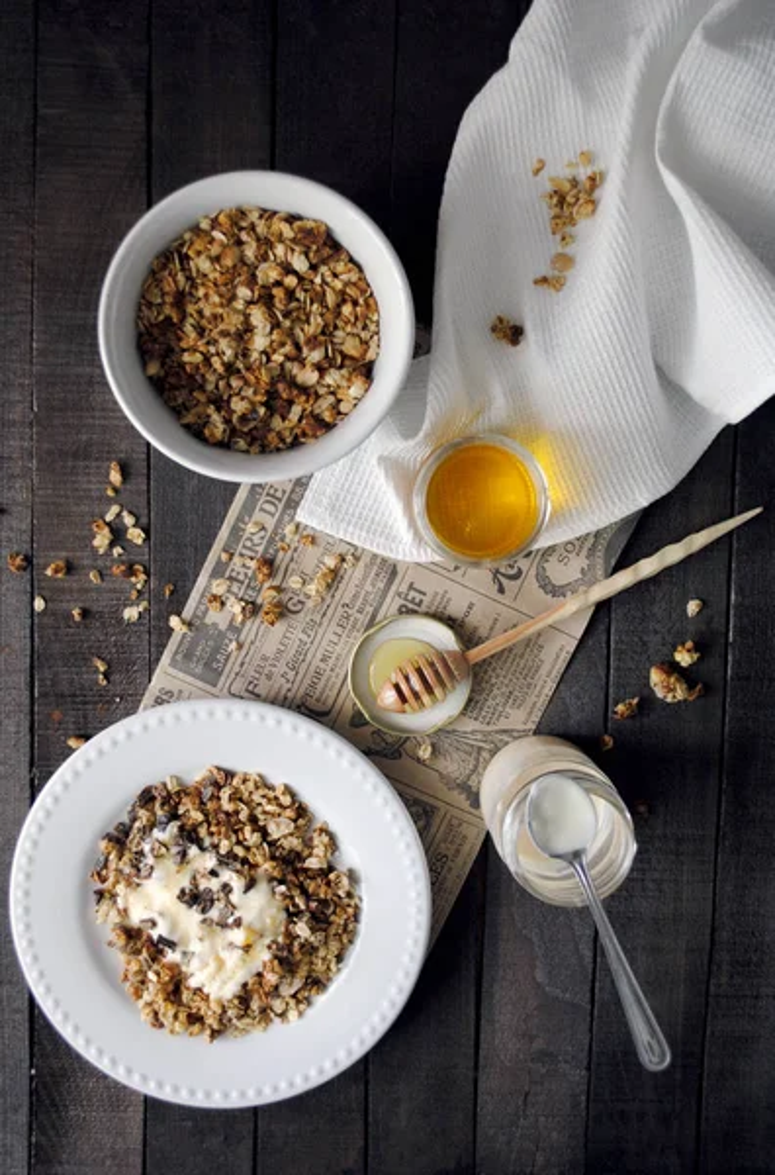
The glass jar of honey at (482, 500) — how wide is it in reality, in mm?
65mm
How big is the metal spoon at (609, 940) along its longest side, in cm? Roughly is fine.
14cm
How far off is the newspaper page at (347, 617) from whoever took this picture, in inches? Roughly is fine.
33in
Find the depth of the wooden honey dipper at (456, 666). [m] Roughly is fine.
0.83m
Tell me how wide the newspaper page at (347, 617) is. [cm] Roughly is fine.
19cm
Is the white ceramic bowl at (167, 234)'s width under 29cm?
yes
